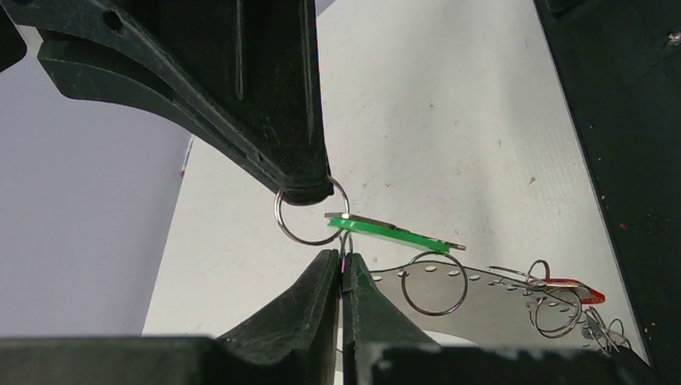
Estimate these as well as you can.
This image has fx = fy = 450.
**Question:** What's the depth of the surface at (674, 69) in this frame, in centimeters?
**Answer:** Approx. 28.3 cm

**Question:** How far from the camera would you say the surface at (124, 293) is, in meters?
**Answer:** Approx. 0.780 m

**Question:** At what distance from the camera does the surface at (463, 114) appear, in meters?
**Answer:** Approx. 0.411 m

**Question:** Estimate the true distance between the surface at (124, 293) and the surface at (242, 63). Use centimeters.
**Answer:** Approx. 75.6 cm

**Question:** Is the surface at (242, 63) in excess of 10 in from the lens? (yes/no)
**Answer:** No

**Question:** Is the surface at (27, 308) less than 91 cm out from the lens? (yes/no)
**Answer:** Yes

